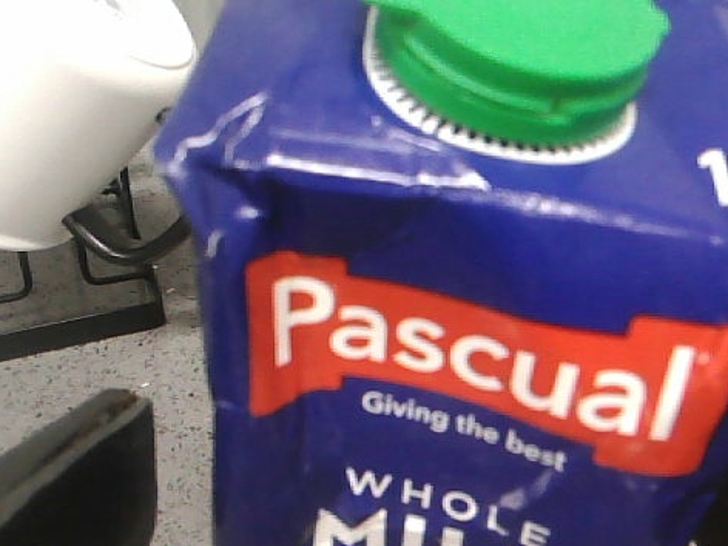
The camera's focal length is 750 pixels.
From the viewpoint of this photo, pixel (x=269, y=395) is 69mm away.
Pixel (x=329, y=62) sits 64mm from the camera.
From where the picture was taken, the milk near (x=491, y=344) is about 62mm away.
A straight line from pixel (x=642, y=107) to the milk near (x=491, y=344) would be 24mm long.
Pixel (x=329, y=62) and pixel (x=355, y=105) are 6mm apart.
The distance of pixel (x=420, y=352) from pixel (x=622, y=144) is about 24mm.
